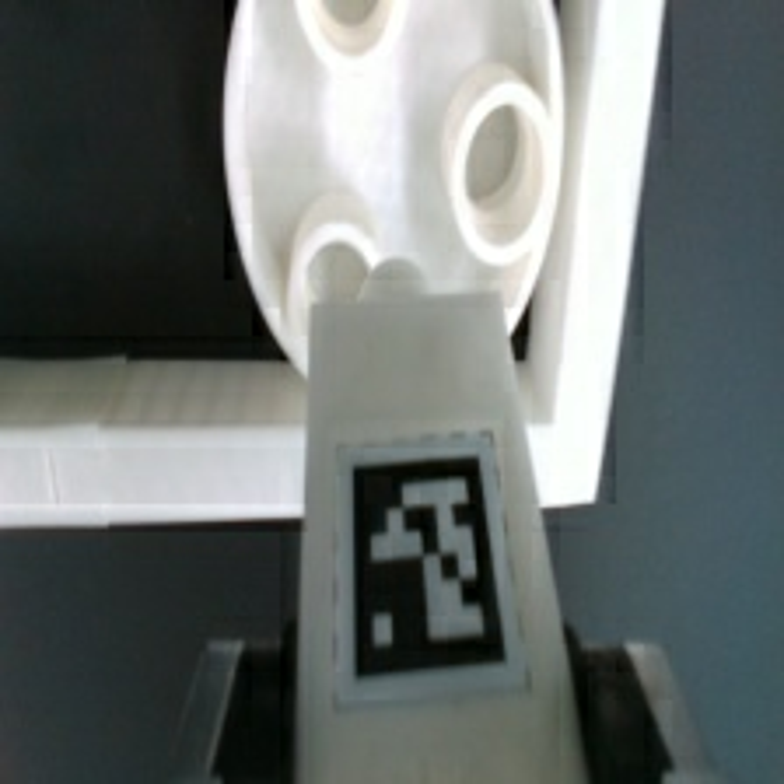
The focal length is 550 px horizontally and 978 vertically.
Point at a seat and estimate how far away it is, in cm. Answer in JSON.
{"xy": [379, 141], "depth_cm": 18.6}
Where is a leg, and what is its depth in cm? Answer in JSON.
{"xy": [533, 173], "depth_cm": 18.1}
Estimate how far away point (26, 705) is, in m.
0.233
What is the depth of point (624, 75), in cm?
16.6
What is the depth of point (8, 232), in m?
0.186
